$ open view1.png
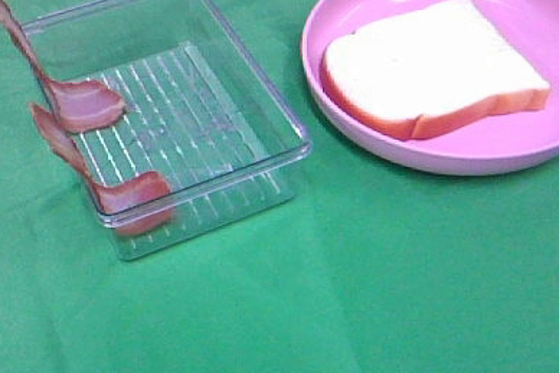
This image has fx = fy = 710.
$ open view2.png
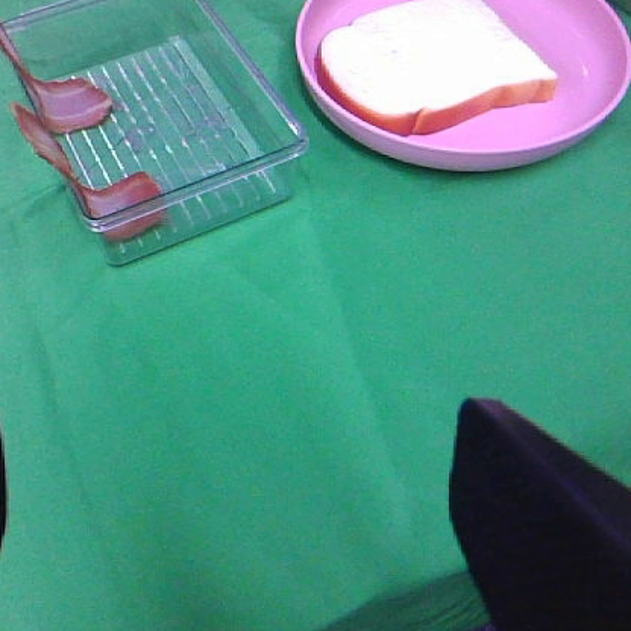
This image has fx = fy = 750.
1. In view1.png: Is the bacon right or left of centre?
Left.
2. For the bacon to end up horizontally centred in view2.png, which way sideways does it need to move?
Right.
